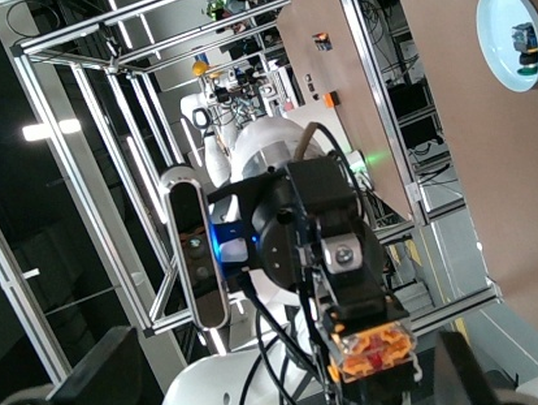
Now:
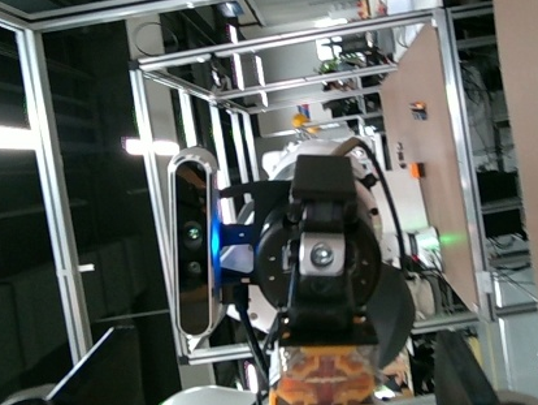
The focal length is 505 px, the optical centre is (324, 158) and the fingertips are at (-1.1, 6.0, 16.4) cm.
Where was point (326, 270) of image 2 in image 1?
[350, 265]
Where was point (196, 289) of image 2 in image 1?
[212, 291]
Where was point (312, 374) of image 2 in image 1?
[366, 349]
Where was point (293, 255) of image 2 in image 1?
[317, 258]
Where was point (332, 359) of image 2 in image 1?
[378, 335]
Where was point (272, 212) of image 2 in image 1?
[259, 208]
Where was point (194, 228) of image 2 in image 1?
[194, 239]
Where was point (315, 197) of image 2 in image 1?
[323, 207]
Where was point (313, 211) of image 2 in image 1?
[325, 219]
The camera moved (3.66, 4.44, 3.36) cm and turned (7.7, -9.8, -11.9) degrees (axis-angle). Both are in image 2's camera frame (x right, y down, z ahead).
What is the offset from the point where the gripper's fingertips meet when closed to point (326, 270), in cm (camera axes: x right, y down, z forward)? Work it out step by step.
In image 1: (350, 265)
Lens distortion: small
With the camera's turn undone = (350, 265) rotated by (-7.7, 9.8, 11.9) degrees = (409, 354)
Disparity in y = 354 - 270 = 84 px
Pixels from centre = 354 - 158 = 196 px
Depth = (focal length * move down - pixels from centre * move ahead) / disparity = (505 * 4.44 - 196 * 3.36) / 84 = (2242.2 - 658.56) / 84 = 1583.64 / 84 = 18.9 cm
Right of the camera = (x - centre x) * depth / focal length = (326 - 324) * 18.9 / 505 = 0.1 cm
Down from the camera = (y - centre y) * depth / focal length = (270 - 158) * 18.9 / 505 = 4.2 cm
From the fingertips = (right, down, depth) - fingertips = (0.1, 4.2, 18.9) - (-1.1, 6.0, 16.4) = (1.2, -1.8, 2.5) cm
Between the fingers? no
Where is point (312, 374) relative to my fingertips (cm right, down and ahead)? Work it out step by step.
In image 1: (366, 349)
Lens distortion: small
With the camera's turn undone = (366, 349) rotated by (-7.7, 9.8, 11.9) degrees = (408, 451)
Disparity in x = 408 - 312 = 96 px
Pixels from centre = 408 - 324 = 84 px
Depth = (focal length * move right - pixels from centre * move ahead) / disparity = (505 * 3.66 - 84 * 3.36) / 96 = (1848.3 - 282.24) / 96 = 1566.06 / 96 = 16.3 cm
Right of the camera = (x - centre x) * depth / focal length = (312 - 324) * 16.3 / 505 = -0.4 cm
Down from the camera = (y - centre y) * depth / focal length = (374 - 158) * 16.3 / 505 = 7.0 cm
From the fingertips = (right, down, depth) - fingertips = (-0.4, 7.0, 16.3) - (-1.1, 6.0, 16.4) = (0.7, 1.0, -0.1) cm
Between the fingers? maybe
